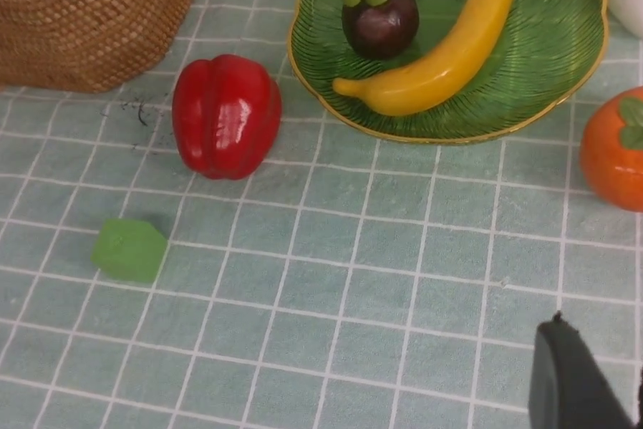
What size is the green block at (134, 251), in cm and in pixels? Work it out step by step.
Real size: about 4.8 cm
Edges: (96, 239), (162, 260)
Apparent size = sqrt((162 - 96)^2 + (260 - 239)^2) = 69 px
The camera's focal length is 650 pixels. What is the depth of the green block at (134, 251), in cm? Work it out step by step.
Distance = focal length * real size / apparent size = 650 * 4.8 / 69 = 45.2 cm
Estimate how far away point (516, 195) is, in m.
0.47
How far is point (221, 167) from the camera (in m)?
0.48
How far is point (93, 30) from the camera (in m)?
0.52
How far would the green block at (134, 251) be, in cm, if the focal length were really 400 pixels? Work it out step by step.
Distance = focal length * real size / apparent size = 400 * 4.8 / 69 = 27.8 cm
